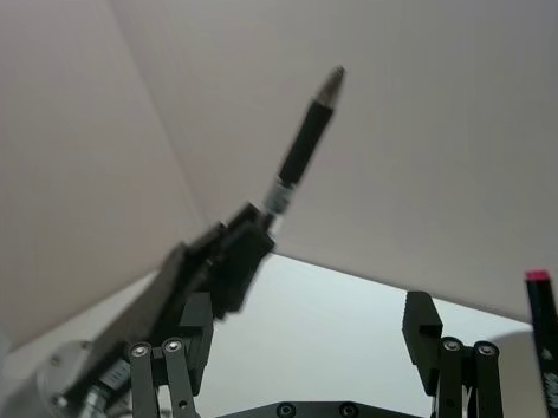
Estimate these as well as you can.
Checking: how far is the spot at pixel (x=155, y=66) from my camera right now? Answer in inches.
33.9 inches.
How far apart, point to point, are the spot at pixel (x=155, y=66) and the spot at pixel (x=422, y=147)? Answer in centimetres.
58.6 centimetres.
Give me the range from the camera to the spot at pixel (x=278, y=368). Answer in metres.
0.525 metres.
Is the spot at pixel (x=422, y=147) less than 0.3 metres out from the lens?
No.
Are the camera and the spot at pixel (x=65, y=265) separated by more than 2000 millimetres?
No.
